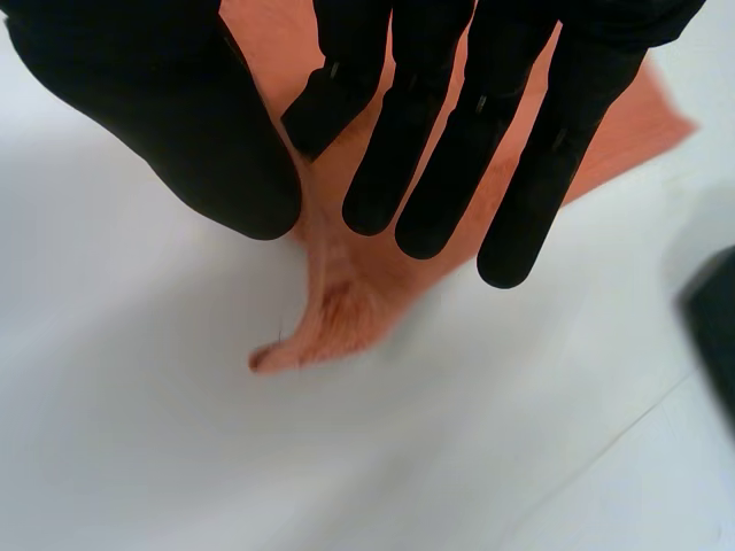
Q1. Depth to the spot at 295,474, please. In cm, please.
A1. ~20.7 centimeters

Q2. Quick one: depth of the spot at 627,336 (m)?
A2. ~0.279 meters

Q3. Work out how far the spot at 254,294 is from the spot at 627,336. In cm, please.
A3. ~22.7 centimeters

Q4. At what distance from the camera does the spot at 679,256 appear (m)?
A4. ~0.314 meters

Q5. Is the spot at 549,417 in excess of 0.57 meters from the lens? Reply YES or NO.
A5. NO

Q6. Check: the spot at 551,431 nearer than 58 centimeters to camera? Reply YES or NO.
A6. YES

